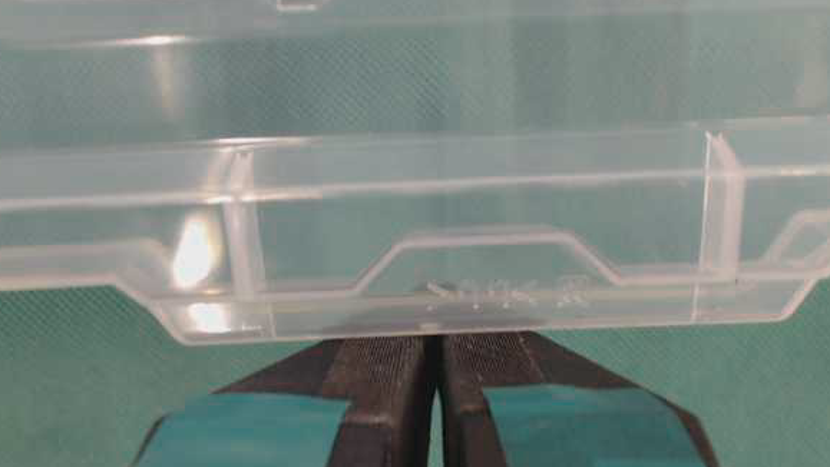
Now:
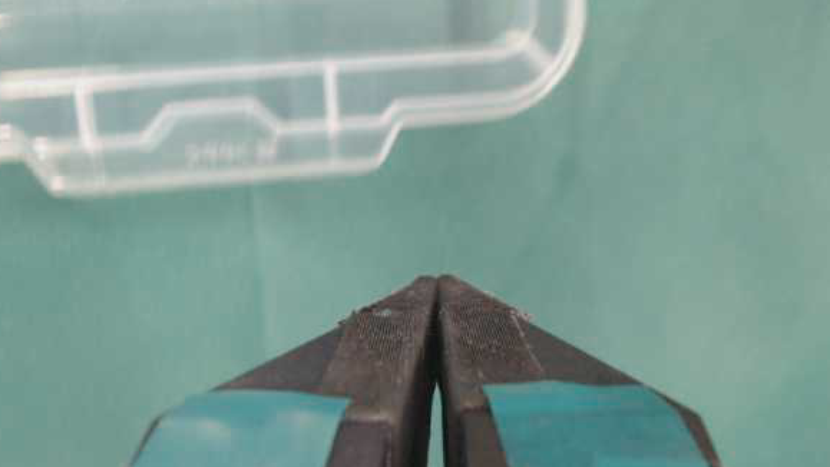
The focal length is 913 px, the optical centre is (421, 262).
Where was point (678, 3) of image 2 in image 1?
out of view
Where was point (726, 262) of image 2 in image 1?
out of view
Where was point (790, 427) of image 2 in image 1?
out of view
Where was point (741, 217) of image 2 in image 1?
out of view
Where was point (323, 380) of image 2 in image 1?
on the gripper
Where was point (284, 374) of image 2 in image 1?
on the gripper
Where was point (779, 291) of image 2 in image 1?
out of view
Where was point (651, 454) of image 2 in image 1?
on the gripper
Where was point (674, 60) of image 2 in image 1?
out of view
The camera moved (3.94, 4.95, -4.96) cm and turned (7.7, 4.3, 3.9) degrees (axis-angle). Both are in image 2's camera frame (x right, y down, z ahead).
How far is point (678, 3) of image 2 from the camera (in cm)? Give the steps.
Same point in image 1: out of view, so can't triangulate
Depth by eye ≈ 26.4 cm
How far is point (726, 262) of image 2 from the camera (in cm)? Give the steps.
Same point in image 1: out of view, so can't triangulate
Depth by eye ≈ 28.1 cm
